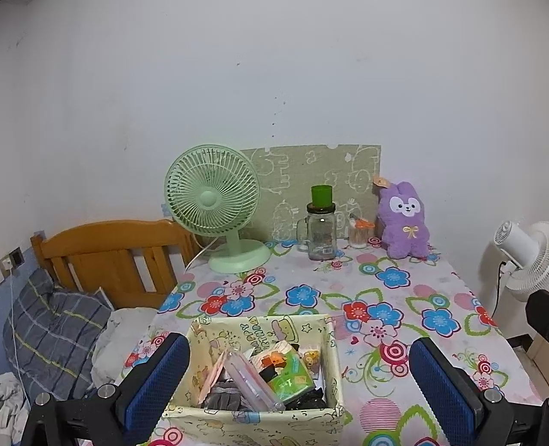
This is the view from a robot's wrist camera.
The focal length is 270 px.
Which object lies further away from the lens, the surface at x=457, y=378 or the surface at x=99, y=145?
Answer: The surface at x=99, y=145
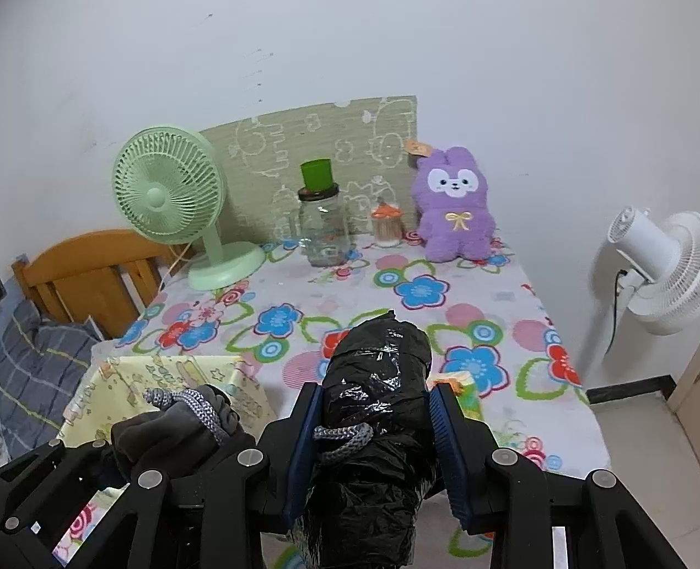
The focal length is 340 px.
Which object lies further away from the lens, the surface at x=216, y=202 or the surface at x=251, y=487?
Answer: The surface at x=216, y=202
